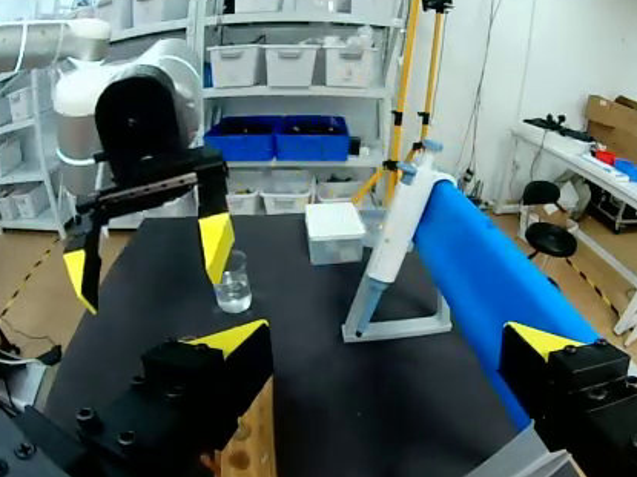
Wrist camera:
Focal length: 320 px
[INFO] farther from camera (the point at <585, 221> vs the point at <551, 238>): the point at <585, 221>
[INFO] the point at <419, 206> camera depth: 0.28 m
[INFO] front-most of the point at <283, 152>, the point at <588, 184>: the point at <283, 152>
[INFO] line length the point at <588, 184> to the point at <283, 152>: 2.82 m
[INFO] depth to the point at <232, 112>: 2.20 m
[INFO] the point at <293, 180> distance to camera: 2.19 m
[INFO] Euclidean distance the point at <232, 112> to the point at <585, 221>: 3.22 m
